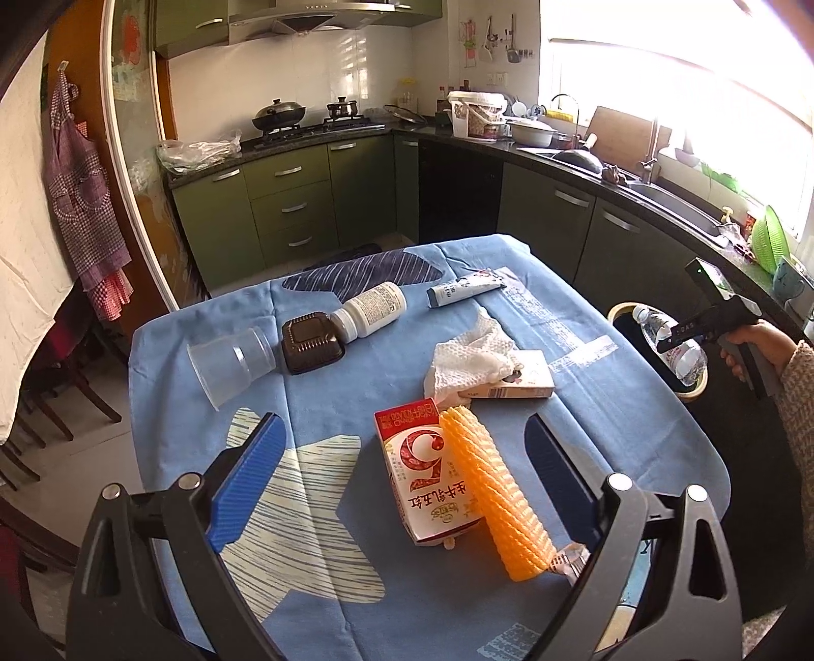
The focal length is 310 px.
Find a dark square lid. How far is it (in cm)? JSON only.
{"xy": [311, 341], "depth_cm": 32.9}
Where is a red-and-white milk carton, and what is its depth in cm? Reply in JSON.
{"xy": [433, 478], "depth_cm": 21.2}
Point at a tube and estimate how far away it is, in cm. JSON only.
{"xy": [463, 290], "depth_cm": 40.2}
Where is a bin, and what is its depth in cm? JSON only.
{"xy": [618, 311], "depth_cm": 47.3}
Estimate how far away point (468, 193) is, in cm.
123.2
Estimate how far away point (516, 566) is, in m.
0.153
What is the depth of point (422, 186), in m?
1.524
